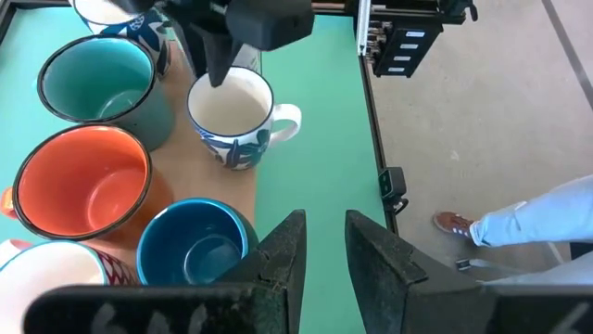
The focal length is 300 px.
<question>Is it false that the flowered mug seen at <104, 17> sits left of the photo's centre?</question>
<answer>no</answer>
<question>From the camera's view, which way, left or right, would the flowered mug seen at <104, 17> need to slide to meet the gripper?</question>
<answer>right</answer>
